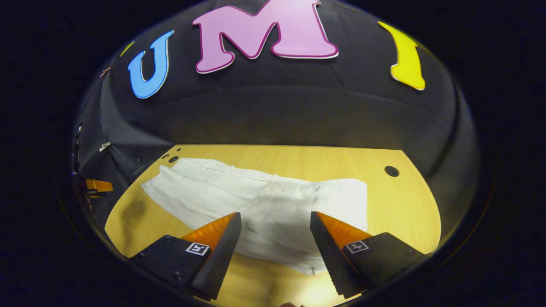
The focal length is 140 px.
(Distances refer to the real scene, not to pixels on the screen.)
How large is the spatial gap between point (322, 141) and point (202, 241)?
454 mm

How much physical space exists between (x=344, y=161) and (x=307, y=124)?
180 millimetres

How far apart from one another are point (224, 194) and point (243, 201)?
6.0 centimetres

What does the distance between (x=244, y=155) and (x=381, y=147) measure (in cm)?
53.2

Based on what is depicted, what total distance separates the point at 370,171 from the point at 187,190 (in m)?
0.559

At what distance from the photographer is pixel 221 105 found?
370mm

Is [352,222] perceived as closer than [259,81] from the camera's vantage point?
Yes

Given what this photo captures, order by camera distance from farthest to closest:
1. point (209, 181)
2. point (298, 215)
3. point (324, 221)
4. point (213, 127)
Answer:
point (213, 127), point (209, 181), point (298, 215), point (324, 221)

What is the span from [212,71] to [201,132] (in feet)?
0.965

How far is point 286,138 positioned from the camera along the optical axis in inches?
18.06

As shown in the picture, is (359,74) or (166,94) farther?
(166,94)

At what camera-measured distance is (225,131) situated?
18.46 inches

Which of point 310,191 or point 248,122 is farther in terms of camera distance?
point 248,122

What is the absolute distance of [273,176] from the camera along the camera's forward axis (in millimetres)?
367

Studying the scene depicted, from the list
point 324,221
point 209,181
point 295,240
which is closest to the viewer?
point 324,221

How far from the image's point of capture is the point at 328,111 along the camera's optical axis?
34.3 centimetres

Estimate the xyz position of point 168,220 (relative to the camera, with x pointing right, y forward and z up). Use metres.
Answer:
(-0.280, 0.242, -0.191)

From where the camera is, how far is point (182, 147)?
55.0cm

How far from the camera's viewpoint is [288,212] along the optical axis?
0.758ft

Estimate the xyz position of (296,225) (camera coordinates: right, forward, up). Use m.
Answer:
(0.039, 0.201, -0.130)

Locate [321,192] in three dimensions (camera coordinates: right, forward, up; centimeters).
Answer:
(10.3, 27.2, -8.5)

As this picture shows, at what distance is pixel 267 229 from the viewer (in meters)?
0.202

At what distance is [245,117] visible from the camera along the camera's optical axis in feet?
1.324
